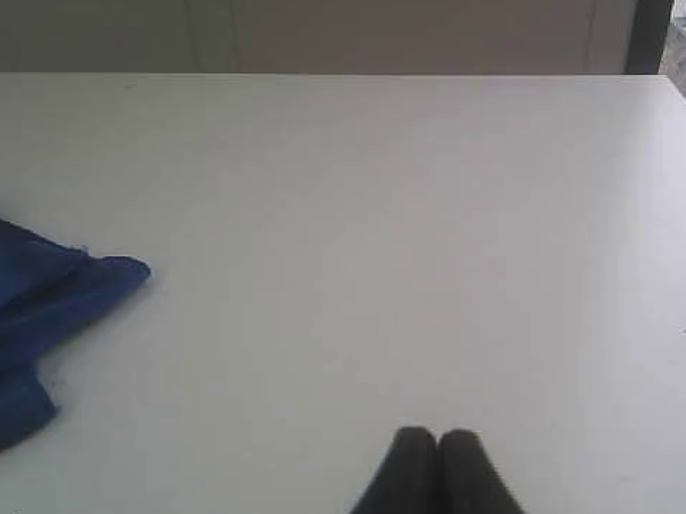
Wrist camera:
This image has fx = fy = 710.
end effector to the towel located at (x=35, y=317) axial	24 cm
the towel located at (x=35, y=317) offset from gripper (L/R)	left by 20 cm
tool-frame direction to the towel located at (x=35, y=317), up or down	down
